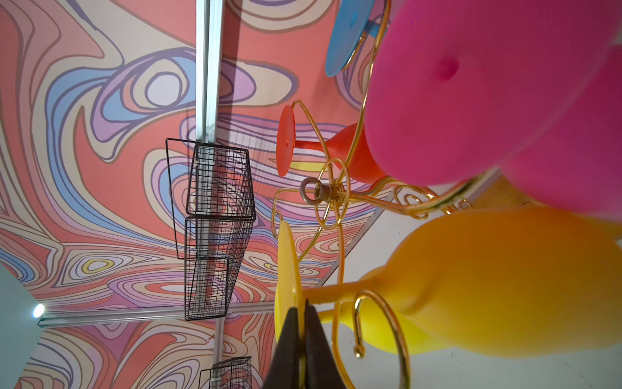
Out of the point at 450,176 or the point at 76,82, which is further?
the point at 76,82

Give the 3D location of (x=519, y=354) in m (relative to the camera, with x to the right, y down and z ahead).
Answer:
(0.110, 0.074, 0.108)

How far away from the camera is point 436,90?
74mm

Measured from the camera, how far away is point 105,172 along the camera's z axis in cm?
44.1

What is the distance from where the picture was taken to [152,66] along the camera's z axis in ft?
1.069

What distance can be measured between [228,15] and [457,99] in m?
0.336

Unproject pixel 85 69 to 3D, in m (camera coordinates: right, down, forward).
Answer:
(-0.309, -0.170, 0.316)

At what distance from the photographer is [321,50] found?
1.116 ft

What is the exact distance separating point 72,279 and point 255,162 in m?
0.697

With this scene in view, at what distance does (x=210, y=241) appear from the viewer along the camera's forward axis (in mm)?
603

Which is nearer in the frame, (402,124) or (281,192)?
(402,124)

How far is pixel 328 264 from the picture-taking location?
835mm

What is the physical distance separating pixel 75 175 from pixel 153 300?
57.5 cm

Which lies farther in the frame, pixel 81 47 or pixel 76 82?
pixel 76 82

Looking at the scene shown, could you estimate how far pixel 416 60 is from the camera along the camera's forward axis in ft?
0.269

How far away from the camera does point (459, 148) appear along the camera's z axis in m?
0.065

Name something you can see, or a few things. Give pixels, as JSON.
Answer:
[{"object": "orange-yellow wine glass", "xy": [504, 279]}]

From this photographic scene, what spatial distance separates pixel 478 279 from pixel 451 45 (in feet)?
0.317
